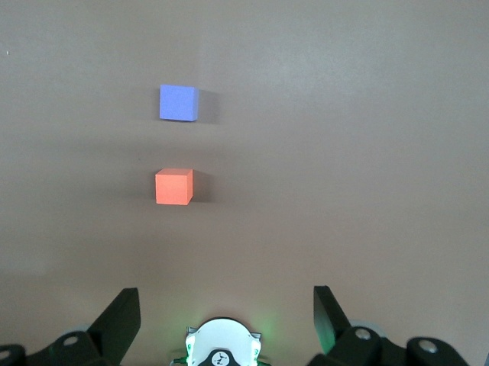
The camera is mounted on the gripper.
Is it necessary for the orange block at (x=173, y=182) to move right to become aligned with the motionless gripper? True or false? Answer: True.
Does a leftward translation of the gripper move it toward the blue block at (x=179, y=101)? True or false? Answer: True.
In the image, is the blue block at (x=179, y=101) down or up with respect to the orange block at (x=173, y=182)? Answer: Up.
